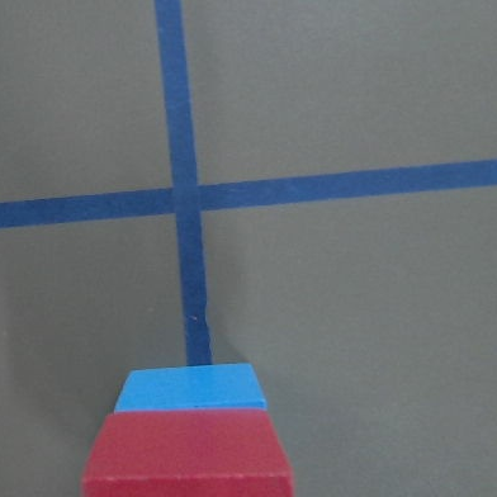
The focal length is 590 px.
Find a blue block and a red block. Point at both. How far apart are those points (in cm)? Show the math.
Blue block: pixel (160, 388), depth ≈ 20.5 cm
Red block: pixel (174, 478), depth ≈ 13.8 cm
Gap in the image plane ≈ 0.7 cm
Depth gap = 20.5 - 13.8 = 6.7 cm
Distance = √(gap in the image plane² + depth gap²) = √(0.7² + 6.7²) = 6.7 cm
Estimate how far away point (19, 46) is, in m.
0.228
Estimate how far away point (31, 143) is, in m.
0.230
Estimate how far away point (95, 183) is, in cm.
23.1
